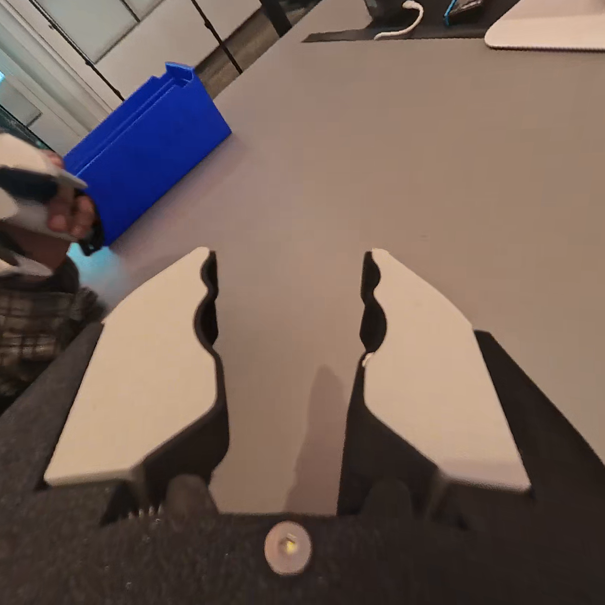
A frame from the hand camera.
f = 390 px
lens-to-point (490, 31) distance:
14.0 inches.
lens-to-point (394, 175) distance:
12.7 inches.
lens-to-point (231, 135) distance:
22.5 inches.
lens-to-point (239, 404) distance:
10.7 inches.
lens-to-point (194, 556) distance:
2.0 inches.
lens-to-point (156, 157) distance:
21.2 inches.
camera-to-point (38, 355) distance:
15.3 inches.
